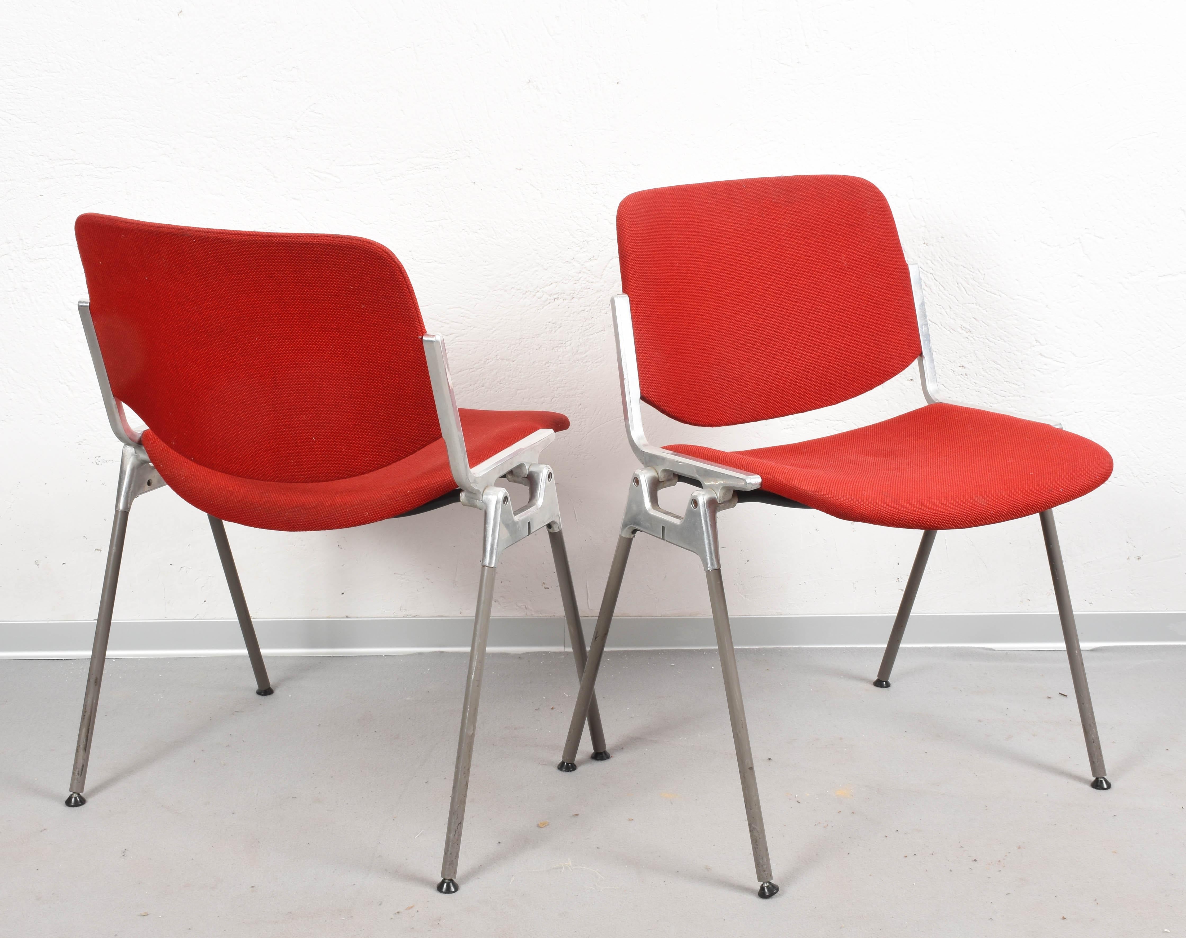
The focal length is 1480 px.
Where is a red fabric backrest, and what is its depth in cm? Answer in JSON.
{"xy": [260, 346], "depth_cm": 149.7}
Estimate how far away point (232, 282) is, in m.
1.476
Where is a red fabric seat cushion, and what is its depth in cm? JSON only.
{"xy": [930, 469], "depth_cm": 170.2}
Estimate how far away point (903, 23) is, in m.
2.051
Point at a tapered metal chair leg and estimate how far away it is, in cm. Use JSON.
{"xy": [467, 732], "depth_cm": 160.5}
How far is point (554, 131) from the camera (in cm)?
209.9
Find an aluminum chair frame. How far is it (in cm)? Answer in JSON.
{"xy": [703, 545], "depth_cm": 160.9}
